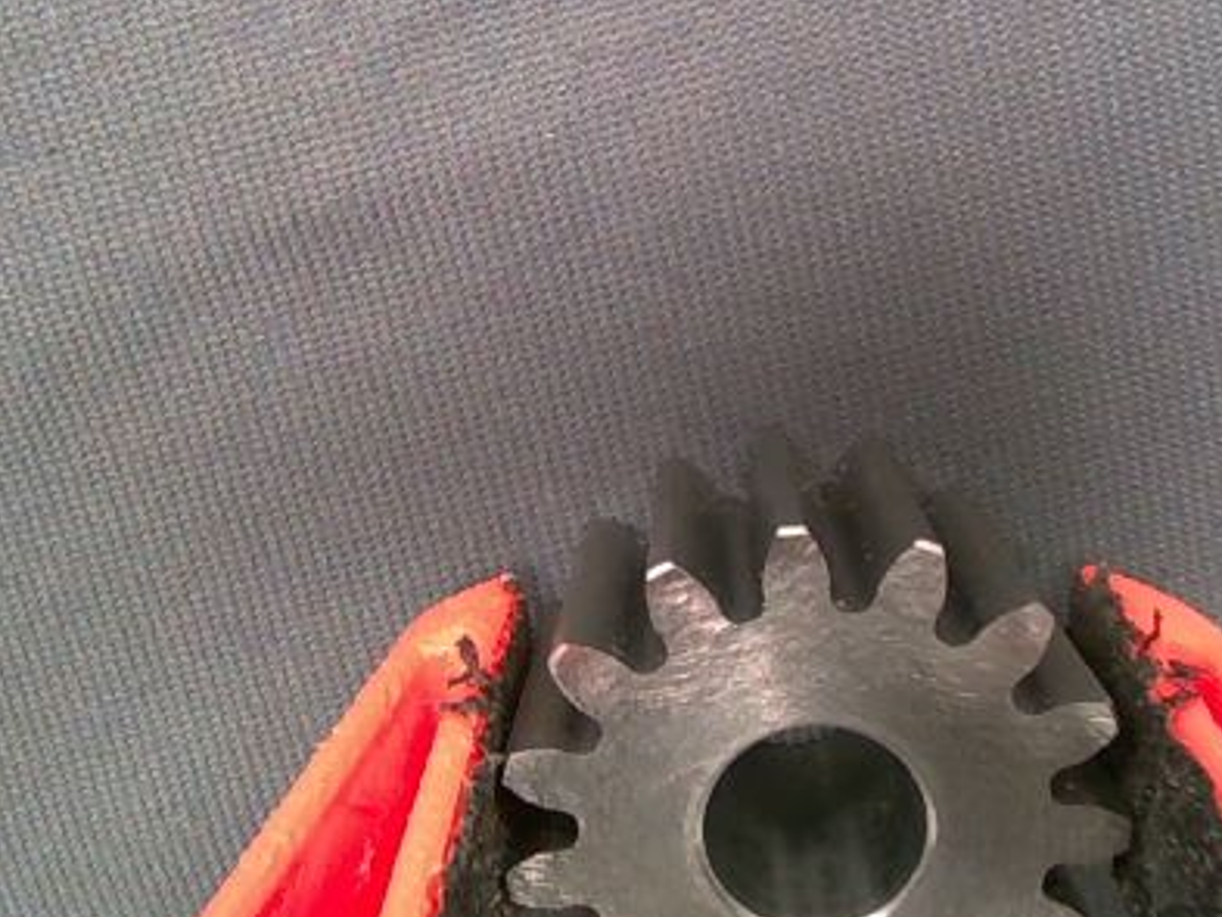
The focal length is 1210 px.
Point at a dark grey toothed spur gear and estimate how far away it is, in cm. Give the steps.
Location: (800, 722)
Edges: (511, 749), (1099, 749)
Span in the image = 1099 − 511 = 588 px
Real span ≈ 3.7 cm
Depth = focal length × real span / span in the image = 1210 × 3.7 / 588 = 7.6 cm
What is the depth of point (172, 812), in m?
0.103
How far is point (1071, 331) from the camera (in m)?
0.098
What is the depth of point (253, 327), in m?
0.096
